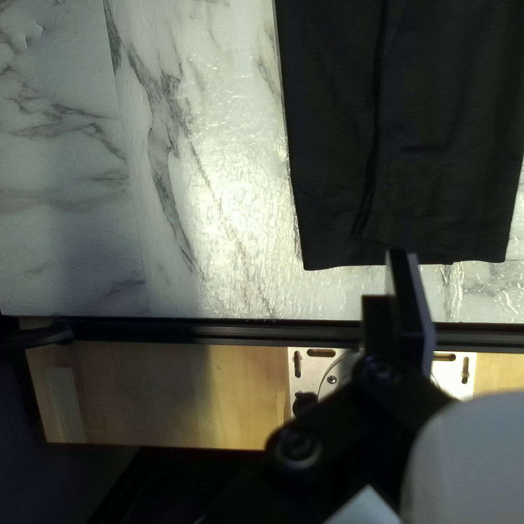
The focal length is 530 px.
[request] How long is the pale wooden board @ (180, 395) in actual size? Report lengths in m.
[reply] 0.281 metres.
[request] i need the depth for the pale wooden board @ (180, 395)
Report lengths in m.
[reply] 0.574 metres.
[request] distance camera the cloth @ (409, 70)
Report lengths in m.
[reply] 0.433 metres.
